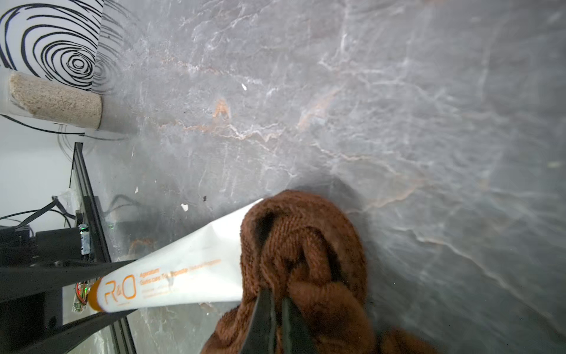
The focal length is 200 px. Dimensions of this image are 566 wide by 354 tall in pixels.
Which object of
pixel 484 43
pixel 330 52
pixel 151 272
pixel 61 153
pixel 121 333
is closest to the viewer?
pixel 484 43

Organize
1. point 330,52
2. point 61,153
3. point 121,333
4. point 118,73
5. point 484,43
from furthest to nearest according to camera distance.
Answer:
point 61,153, point 118,73, point 121,333, point 330,52, point 484,43

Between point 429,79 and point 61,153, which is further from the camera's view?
point 61,153

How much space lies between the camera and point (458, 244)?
63 mm

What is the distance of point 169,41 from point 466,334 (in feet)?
0.909

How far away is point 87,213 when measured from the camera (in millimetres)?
365

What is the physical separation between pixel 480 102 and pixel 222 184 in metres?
0.130

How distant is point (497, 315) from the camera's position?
0.188 ft

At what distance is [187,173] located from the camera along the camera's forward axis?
6.63 inches

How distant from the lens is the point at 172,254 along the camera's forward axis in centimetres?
12.5

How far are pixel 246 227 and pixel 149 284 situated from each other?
9.0 cm

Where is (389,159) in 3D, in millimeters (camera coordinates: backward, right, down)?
(-76, 43, -6)

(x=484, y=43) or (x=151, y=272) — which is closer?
(x=484, y=43)

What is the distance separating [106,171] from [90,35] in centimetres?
34.3

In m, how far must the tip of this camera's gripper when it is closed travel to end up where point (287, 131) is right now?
0.074

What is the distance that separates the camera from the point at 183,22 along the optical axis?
182mm

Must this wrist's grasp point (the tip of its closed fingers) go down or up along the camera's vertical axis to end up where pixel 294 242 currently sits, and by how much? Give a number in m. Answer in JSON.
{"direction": "up", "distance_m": 0.025}

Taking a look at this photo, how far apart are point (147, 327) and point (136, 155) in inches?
7.12

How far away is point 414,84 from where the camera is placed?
0.236 ft

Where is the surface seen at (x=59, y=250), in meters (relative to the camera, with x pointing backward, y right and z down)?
(-0.309, -0.343, 0.109)

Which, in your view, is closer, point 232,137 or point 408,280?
point 408,280

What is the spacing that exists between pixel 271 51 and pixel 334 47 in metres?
0.040

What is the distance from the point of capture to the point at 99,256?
0.312 meters

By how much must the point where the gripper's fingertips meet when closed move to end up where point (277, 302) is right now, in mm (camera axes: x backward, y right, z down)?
(18, -1, -4)

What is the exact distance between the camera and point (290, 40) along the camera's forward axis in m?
0.107

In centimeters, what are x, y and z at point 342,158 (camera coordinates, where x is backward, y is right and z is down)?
(-8.7, 2.9, -0.7)

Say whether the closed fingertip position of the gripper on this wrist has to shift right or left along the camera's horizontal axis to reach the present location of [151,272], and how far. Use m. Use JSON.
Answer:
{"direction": "left", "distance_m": 0.083}
